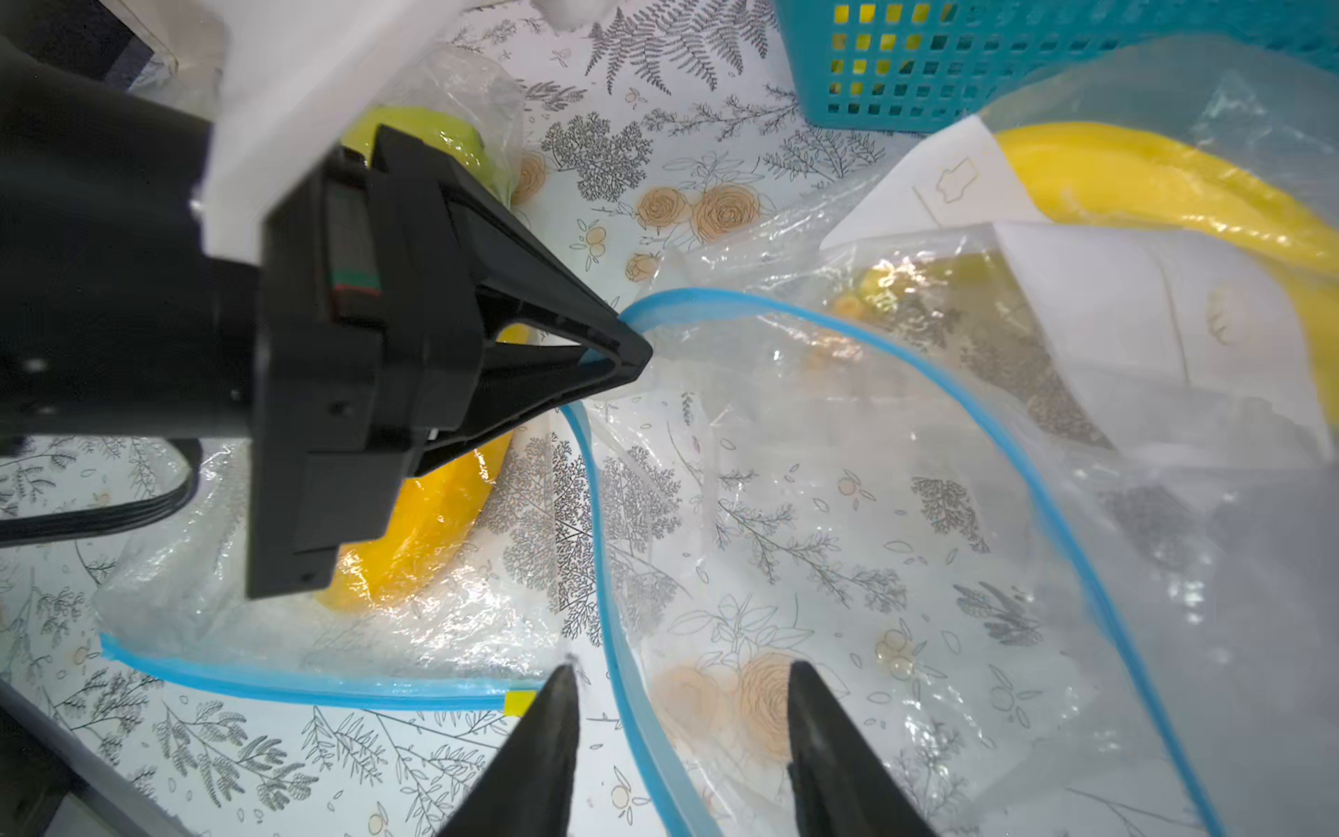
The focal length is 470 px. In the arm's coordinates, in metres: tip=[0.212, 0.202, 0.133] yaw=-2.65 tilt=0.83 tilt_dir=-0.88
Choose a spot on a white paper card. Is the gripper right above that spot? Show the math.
White paper card: at (1086, 289)
Spot straight below the gripper: (736, 644)
Offset right in the image: about 0.096 m
Offset up in the image: about 0.081 m
Image right, in the arm's axes = (cos(yaw), sin(yaw)) = (cos(-2.65), sin(-2.65)) = (-0.882, -0.472)
Image up, in the arm's axes = (-sin(yaw), cos(yaw)) = (0.472, -0.882)
Move = offset right * image right + offset up * image up = 0.096 * (-0.882, -0.472) + 0.081 * (0.472, -0.882) = (-0.046, -0.117) m
New position = tip + move = (0.212, 0.202) + (-0.046, -0.117) = (0.166, 0.085) m
Distance to move = sqrt((-0.046)^2 + (-0.117)^2) = 0.126 m
Lined up (within 0.02 m)? 0.126 >= 0.02, so no
